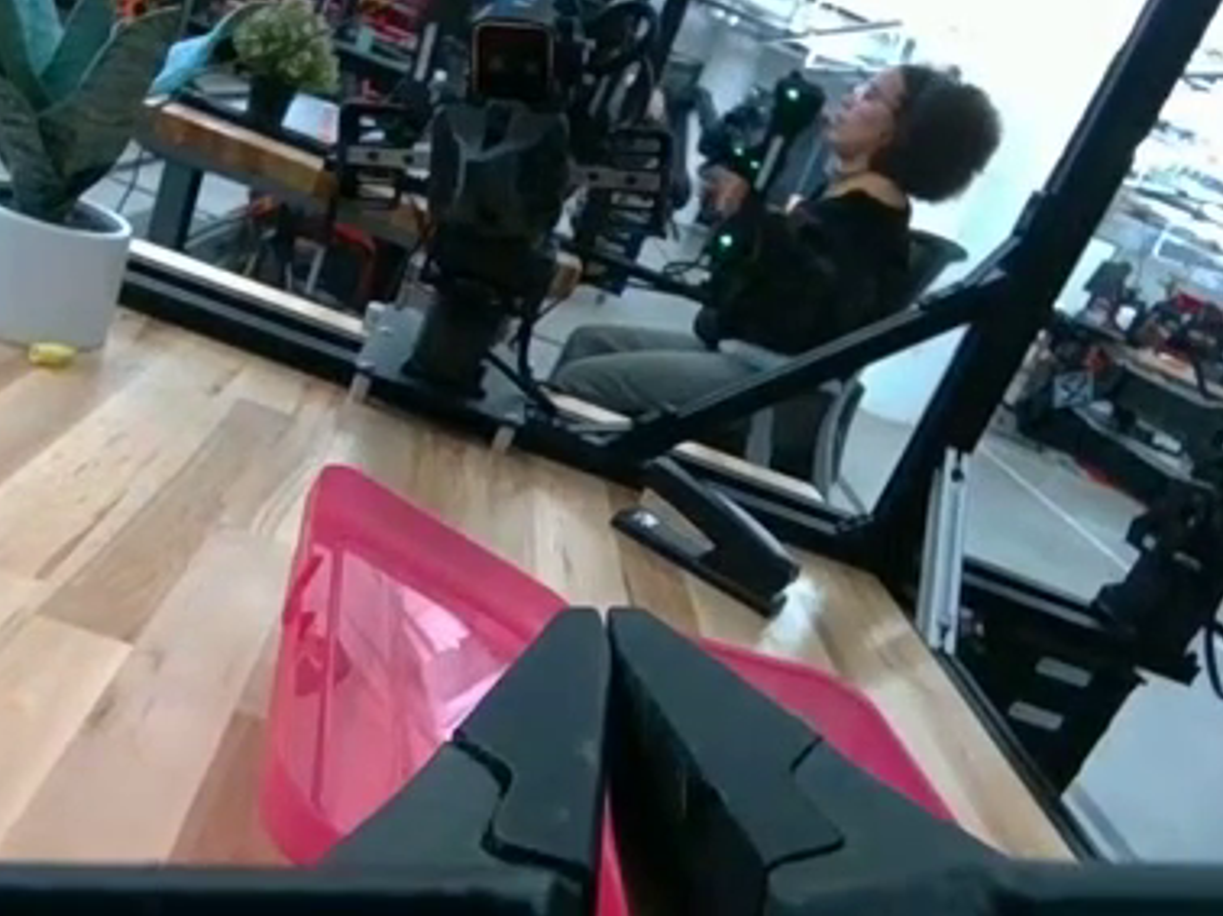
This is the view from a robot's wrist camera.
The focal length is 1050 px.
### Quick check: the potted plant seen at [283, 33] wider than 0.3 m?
Nope

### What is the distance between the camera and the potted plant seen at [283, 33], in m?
1.9 m

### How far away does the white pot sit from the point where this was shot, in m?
0.6 m

